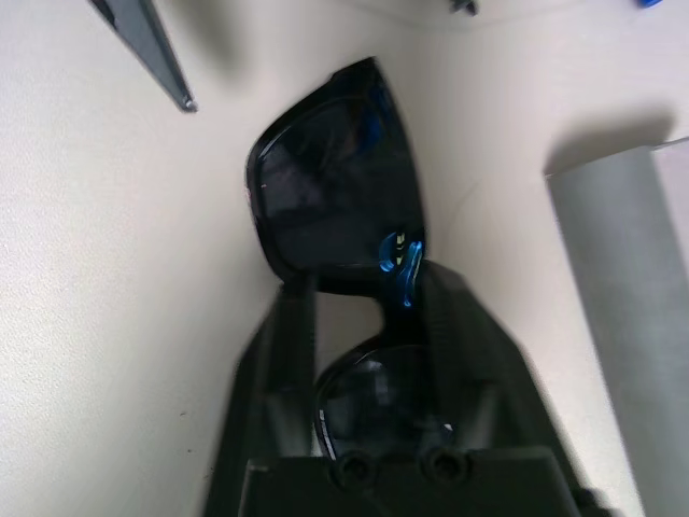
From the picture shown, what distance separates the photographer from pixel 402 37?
5.70 inches

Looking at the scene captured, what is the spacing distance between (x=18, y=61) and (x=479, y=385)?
0.155 meters

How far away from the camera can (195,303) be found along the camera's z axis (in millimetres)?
131

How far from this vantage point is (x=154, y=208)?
133 mm

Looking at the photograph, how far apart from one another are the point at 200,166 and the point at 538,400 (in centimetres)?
11.5

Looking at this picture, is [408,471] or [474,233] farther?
[474,233]

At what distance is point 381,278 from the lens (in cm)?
12.8

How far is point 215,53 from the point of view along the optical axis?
135 mm

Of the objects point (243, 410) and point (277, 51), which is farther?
point (277, 51)

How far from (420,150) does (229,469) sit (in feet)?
0.372

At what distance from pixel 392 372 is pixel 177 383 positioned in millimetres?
66

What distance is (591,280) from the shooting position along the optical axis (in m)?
0.152

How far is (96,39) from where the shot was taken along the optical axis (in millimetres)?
132

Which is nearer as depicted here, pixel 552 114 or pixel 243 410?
pixel 243 410

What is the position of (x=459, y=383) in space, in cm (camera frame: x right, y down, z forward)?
(2.4, 2.5, 8.5)

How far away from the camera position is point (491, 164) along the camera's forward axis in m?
0.148

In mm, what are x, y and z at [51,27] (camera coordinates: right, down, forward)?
(-88, -71, 128)

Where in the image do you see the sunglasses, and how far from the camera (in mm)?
(334,184), 127 mm
